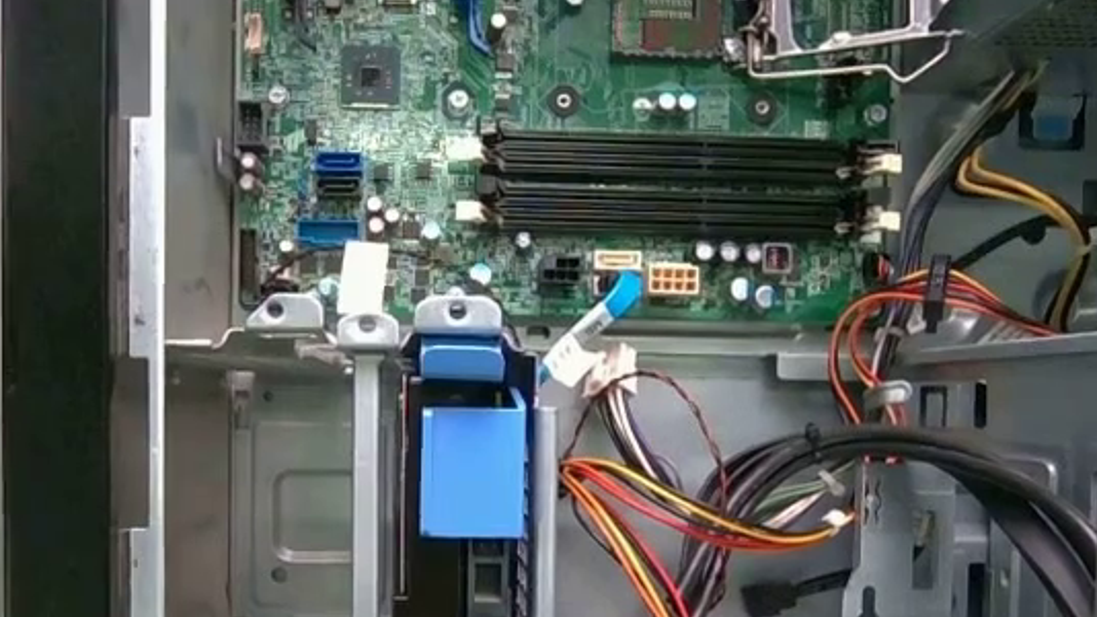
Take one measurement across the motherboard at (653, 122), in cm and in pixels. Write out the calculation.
Real span ≈ 24.5 cm
Edge pixels: (237, 122), (888, 122)
Span in pixels = 888 - 237 = 651 px
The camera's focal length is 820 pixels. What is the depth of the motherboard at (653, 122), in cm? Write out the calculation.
Distance from the camera = focal length × real span / span in pixels = 820 × 24.5 / 651 = 30.9 cm
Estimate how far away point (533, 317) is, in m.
0.315
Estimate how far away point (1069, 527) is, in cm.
21.1
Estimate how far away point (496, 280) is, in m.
0.305
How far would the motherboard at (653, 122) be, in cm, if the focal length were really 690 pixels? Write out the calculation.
Distance from the camera = focal length × real span / span in pixels = 690 × 24.5 / 651 = 26.0 cm
